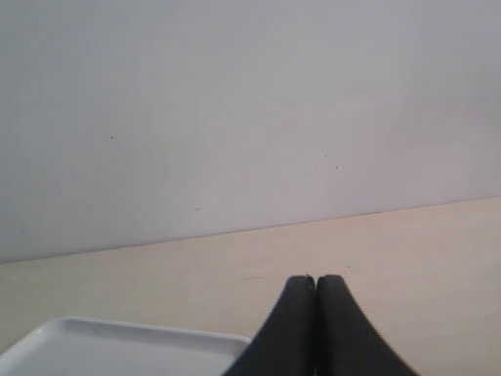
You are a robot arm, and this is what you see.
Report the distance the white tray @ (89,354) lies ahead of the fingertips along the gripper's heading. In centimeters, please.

28.6 cm.

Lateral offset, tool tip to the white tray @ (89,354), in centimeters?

Left 21.5 cm.

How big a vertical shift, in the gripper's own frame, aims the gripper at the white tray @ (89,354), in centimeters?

Down 25.2 cm.

